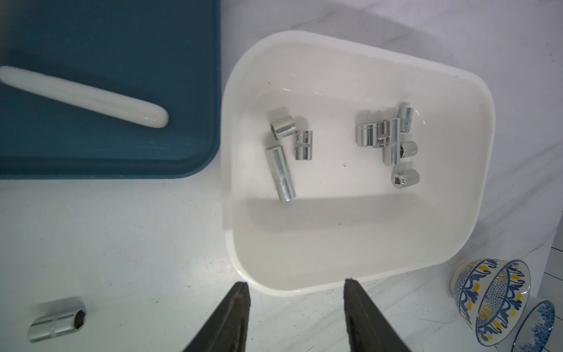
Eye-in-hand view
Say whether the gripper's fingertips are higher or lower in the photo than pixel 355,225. The gripper's fingertips are lower in the photo.
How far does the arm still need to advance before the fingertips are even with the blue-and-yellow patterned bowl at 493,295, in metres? I'd say 0.127 metres.
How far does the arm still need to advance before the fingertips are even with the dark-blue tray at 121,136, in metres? I'd say 0.080 metres.
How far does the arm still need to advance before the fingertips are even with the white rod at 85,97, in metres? I'd say 0.070 metres.
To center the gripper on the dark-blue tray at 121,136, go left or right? Left!
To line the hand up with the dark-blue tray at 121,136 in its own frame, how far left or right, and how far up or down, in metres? Aligning the claw with the dark-blue tray at 121,136 in gripper coordinates takes 0.123 metres left and 0.046 metres up.
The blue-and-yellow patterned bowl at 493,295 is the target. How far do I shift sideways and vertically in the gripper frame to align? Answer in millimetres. It's 312 millimetres right and 199 millimetres down in the gripper's frame.
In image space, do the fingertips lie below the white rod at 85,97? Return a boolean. True.
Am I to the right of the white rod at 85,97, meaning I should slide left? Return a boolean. True
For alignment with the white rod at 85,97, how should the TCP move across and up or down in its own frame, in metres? The alignment correction needed for the white rod at 85,97 in the gripper's own frame is 0.129 metres left and 0.073 metres up.
